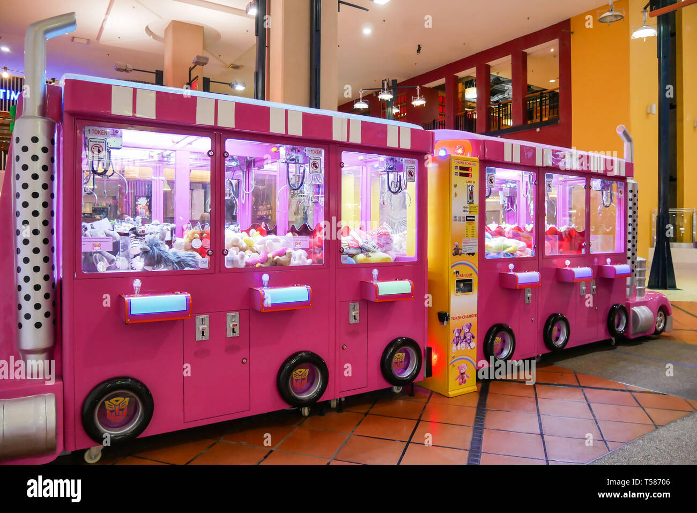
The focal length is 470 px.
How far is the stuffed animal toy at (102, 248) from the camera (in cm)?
276.2
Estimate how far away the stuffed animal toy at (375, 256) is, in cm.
375.0
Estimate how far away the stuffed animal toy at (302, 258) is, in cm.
343.6
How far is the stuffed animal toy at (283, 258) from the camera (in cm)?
335.8
